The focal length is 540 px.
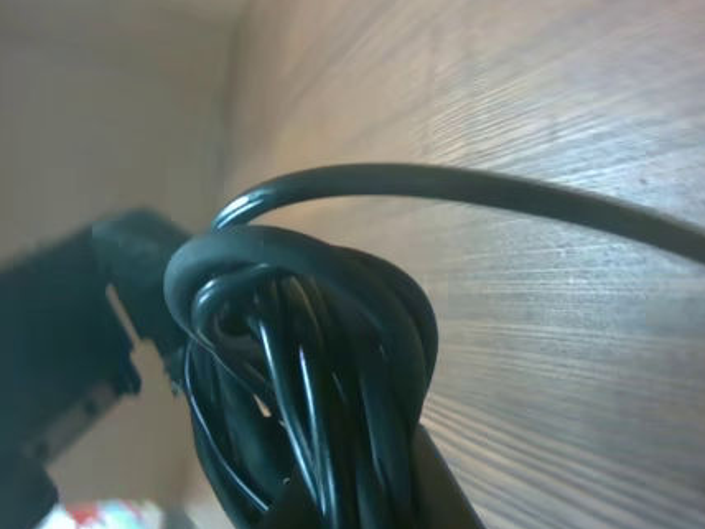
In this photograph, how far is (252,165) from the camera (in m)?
0.68

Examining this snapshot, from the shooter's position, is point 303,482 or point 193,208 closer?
point 303,482

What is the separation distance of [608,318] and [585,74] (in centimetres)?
10.3

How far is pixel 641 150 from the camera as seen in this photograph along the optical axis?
0.19 meters

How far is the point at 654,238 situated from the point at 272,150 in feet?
1.60

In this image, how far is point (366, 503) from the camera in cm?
7.1

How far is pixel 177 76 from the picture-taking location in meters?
0.86

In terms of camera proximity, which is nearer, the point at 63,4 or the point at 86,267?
the point at 86,267

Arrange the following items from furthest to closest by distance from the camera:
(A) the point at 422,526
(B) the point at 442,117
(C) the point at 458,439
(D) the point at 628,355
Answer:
(B) the point at 442,117, (C) the point at 458,439, (D) the point at 628,355, (A) the point at 422,526

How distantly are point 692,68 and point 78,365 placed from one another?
229 mm

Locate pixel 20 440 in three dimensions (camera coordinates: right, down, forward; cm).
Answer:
(-9.5, 5.0, 15.7)

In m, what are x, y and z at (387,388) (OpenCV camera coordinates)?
(0.006, 0.019, 0.082)

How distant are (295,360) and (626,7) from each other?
20.4 centimetres

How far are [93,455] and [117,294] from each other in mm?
736

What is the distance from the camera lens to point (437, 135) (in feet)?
1.04

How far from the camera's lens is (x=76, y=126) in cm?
80.2

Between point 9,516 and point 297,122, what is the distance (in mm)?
451

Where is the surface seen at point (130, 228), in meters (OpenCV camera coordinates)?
(-0.070, -0.012, 0.172)

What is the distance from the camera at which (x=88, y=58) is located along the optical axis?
32.05 inches

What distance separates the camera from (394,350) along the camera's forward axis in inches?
3.40

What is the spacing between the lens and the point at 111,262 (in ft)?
0.57

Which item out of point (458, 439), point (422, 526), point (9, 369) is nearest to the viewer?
point (422, 526)

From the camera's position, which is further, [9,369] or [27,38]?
[27,38]
